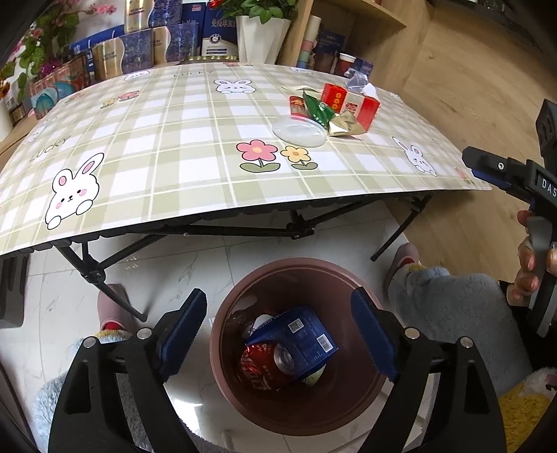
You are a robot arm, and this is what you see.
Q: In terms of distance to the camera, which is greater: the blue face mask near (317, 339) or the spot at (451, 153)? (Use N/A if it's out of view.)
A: N/A
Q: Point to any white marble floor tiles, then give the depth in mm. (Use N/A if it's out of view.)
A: (174, 265), 616 mm
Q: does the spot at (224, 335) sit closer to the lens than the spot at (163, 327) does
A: No.
